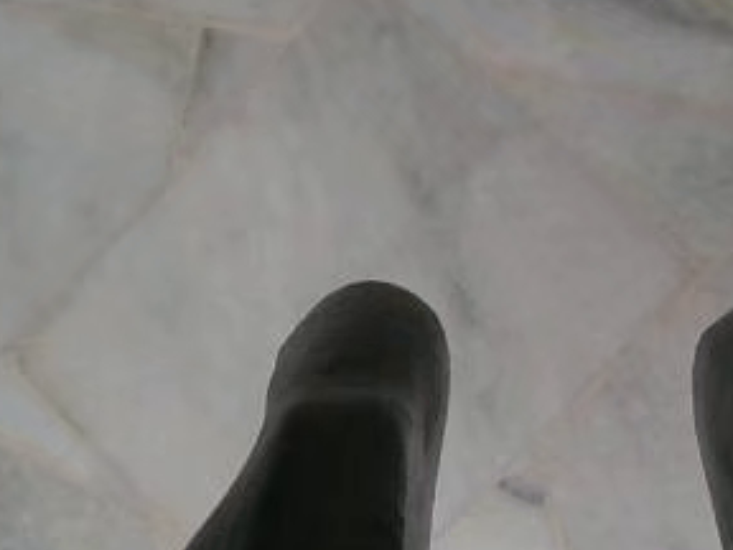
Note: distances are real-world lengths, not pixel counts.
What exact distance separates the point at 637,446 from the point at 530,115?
0.221 m

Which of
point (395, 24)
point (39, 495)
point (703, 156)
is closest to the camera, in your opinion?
point (703, 156)

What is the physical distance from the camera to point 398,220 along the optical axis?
27.25 inches

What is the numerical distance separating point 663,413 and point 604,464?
0.161 ft

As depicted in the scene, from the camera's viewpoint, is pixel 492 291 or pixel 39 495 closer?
pixel 492 291

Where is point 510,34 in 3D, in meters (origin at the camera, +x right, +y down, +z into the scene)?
(0.093, -0.156, 0.672)

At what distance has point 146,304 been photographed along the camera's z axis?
2.466 feet

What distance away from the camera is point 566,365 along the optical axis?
2.142 feet

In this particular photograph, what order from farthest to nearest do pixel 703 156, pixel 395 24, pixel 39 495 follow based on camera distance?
pixel 39 495, pixel 395 24, pixel 703 156

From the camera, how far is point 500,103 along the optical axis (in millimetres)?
672

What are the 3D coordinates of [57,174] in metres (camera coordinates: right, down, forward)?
(-0.218, -0.072, 0.780)

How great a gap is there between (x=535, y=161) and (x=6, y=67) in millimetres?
399

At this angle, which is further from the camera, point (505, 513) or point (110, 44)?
point (110, 44)

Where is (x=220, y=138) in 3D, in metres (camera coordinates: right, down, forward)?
(-0.099, -0.093, 0.738)

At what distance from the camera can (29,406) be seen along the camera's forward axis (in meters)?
0.779

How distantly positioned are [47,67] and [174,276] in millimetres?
183

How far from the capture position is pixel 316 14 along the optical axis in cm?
71.7

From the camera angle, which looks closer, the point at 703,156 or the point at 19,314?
the point at 703,156

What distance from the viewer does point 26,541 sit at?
0.776m

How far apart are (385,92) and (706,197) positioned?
22.1 cm

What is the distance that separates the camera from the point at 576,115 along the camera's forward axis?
656 millimetres

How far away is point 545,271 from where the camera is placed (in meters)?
0.659

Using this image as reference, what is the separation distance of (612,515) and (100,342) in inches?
14.73
